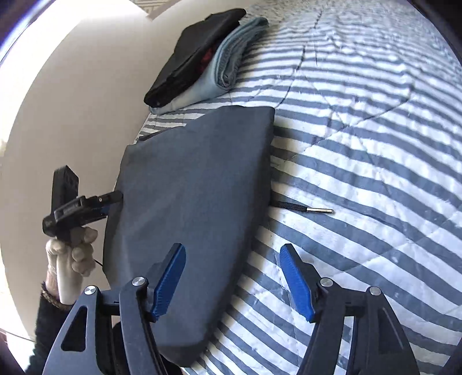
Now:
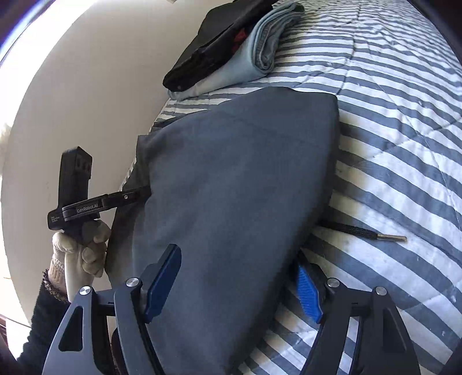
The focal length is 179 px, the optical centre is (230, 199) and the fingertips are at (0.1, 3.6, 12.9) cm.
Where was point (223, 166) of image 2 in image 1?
[187, 174]
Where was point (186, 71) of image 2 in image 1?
[163, 90]
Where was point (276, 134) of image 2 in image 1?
[225, 145]
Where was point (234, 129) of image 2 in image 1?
[196, 143]
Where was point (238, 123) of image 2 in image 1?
[199, 138]
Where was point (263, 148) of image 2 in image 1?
[215, 157]
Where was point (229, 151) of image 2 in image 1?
[193, 160]
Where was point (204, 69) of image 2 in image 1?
[178, 88]
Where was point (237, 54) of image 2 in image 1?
[204, 74]
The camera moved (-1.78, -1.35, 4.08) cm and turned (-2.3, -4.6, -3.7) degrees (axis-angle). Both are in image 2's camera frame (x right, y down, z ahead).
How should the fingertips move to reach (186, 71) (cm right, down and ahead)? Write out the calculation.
In image 1: (163, 90)
Lens distortion: too large to triangulate
Depth: about 22.6 cm
Right of the camera: about -7.0 cm
Down from the camera: about -20.4 cm
Offset = (right, down, depth) - fingertips = (-7.0, -20.4, 22.6) - (0.1, 3.6, 12.9) = (-7.1, -24.0, 9.7) cm
Between the fingers? no
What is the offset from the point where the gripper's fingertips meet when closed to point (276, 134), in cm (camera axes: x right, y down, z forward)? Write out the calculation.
In image 1: (225, 145)
Lens distortion: too large to triangulate
Depth: about 11.2 cm
Right of the camera: about 3.1 cm
Down from the camera: about -4.3 cm
Offset = (right, down, depth) - fingertips = (3.1, -4.3, 11.2) - (0.1, 3.6, 12.9) = (3.0, -7.9, -1.7) cm
Between the fingers? no
